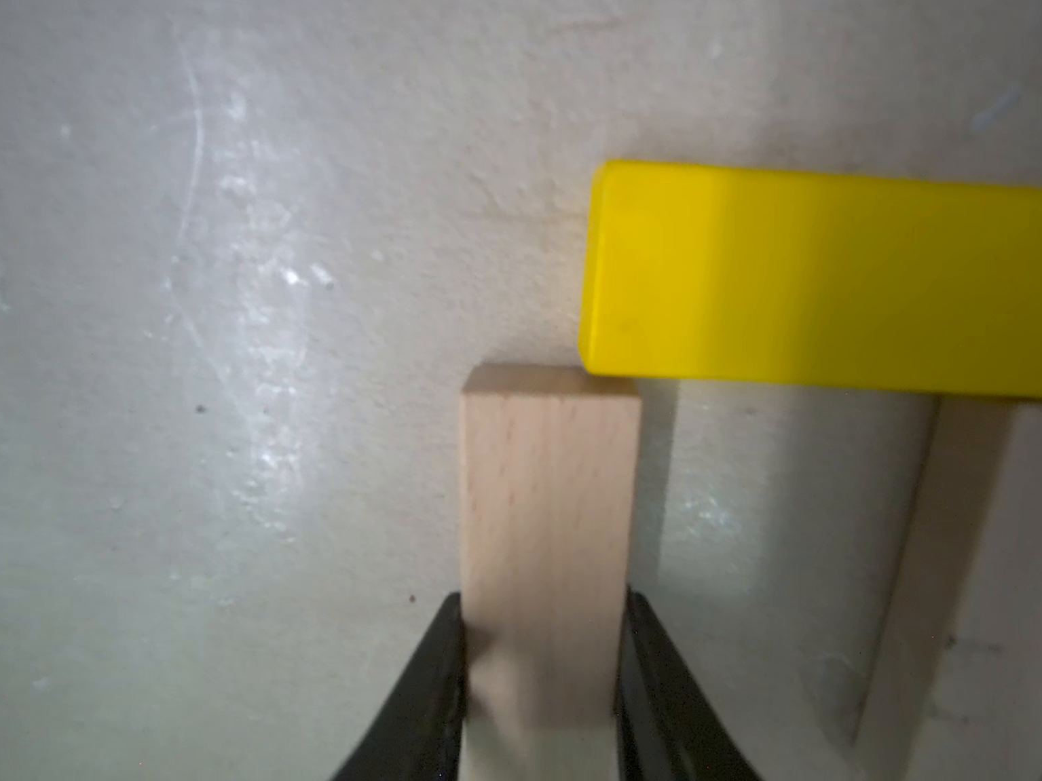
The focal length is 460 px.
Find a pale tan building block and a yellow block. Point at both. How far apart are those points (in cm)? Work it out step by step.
Pale tan building block: at (549, 490), depth ≈ 7.7 cm
Yellow block: at (887, 285), depth ≈ 7.0 cm
Offset in the image plane ≈ 6.0 cm
Depth offset = 7.7 − 7.0 = 0.7 cm
Straight-line distance = √(offset in the image plane² + depth offset²) = √(6.0² + 0.7²) = 6.0 cm
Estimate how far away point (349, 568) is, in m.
0.097
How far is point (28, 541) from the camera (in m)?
0.093
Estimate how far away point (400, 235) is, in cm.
7.9
